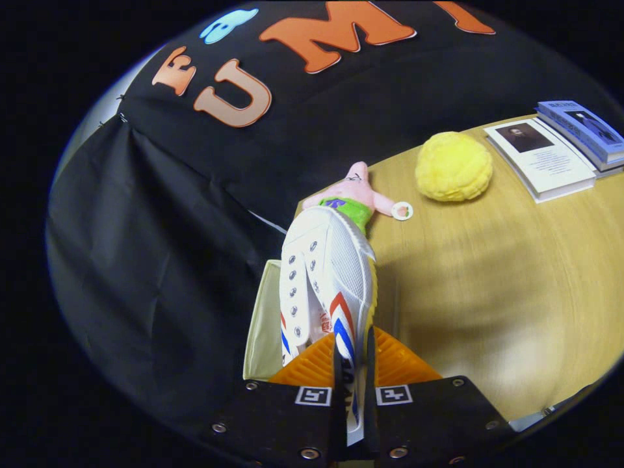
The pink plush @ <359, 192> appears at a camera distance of 447 millimetres.
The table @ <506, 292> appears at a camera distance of 199 millimetres.
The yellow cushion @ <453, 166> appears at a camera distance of 283 millimetres.
